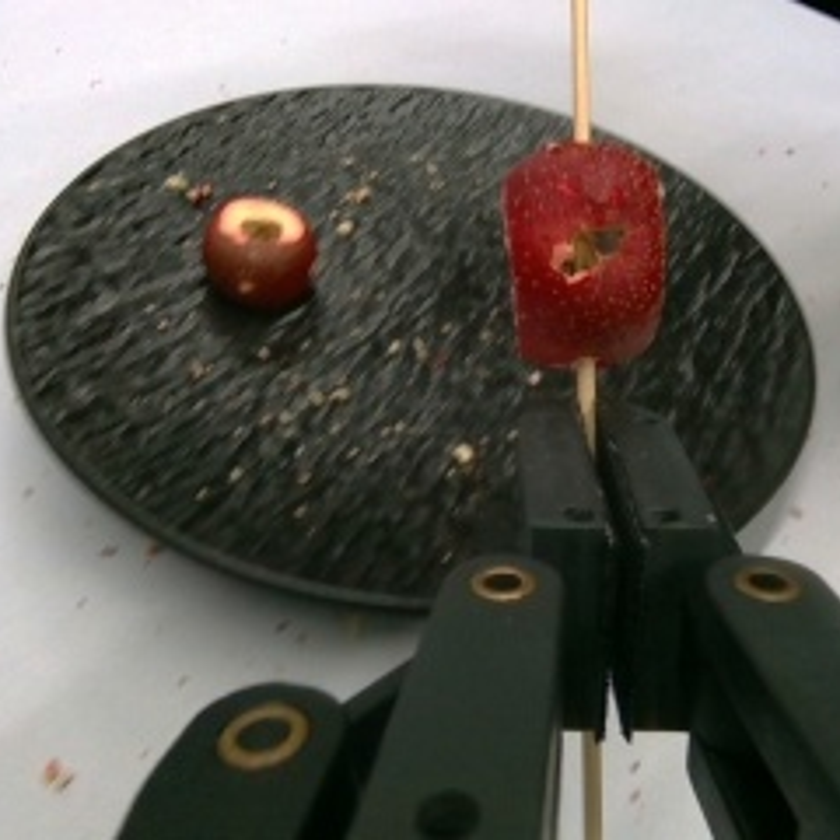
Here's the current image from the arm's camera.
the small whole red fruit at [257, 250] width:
0.028 m
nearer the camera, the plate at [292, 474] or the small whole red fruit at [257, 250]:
the plate
